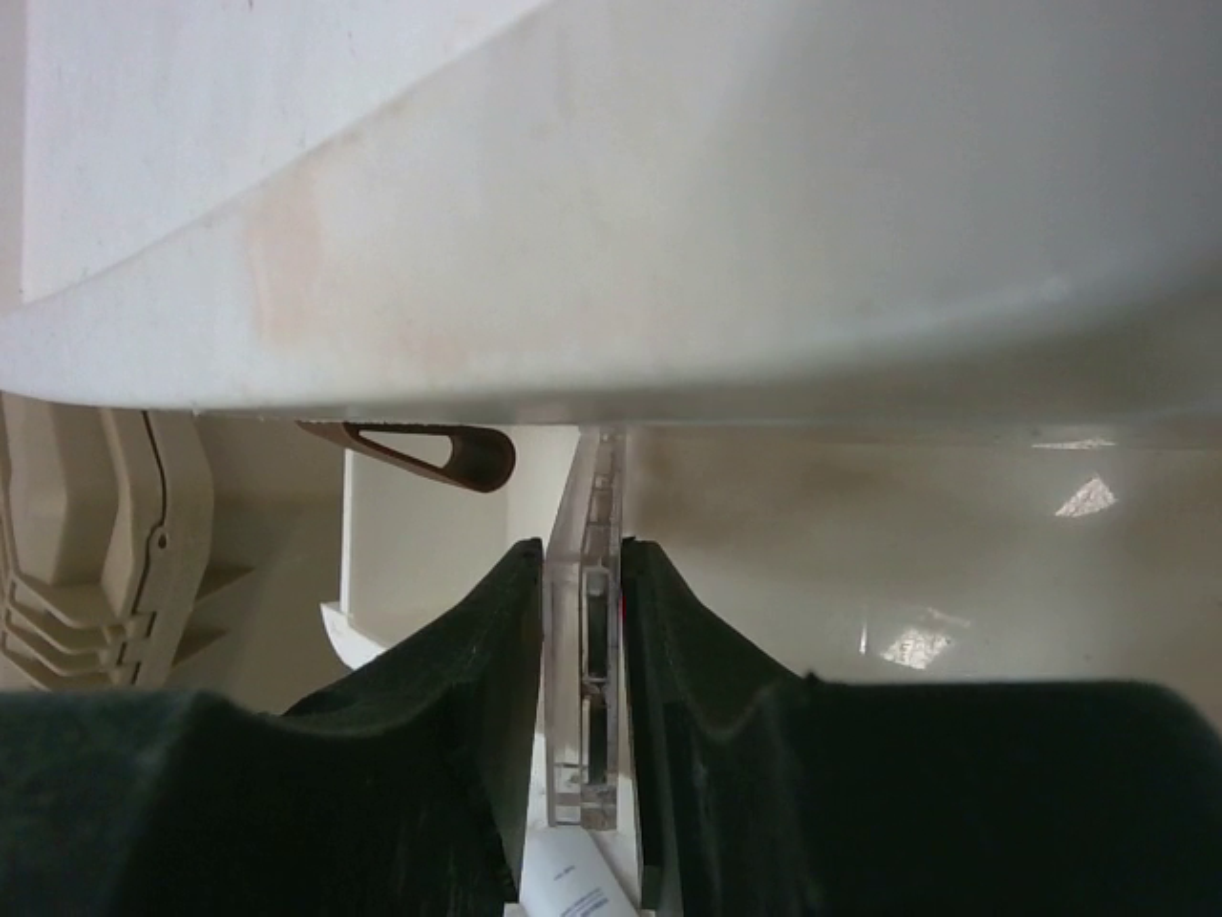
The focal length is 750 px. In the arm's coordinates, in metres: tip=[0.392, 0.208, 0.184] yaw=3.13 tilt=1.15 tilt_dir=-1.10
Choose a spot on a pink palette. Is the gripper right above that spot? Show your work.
Pink palette: pixel (583, 669)
Going straight down, the gripper lands at: (807, 547)
Error right in the picture: about 0.013 m (measured parallel to the ground, though from here the point appears left of the landing spot)
Error up in the picture: about -0.018 m
Picture right, in the arm's axes = (cos(yaw), sin(yaw)) = (cos(3.13), sin(3.13)) = (-1.000, 0.012)
Picture up, in the arm's axes = (-sin(yaw), cos(yaw)) = (-0.012, -1.000)
Move = error right * picture right + error up * picture up = 0.013 * (-1.000, 0.012) + (-0.018) * (-0.012, -1.000) = (-0.013, 0.018) m
Target = tip + move = (0.392, 0.208) + (-0.013, 0.018) = (0.379, 0.226) m
Distance to move = sqrt((-0.013)^2 + 0.018^2) = 0.022 m
Lined up (within 0.02 m)? 0.022 >= 0.02, so no
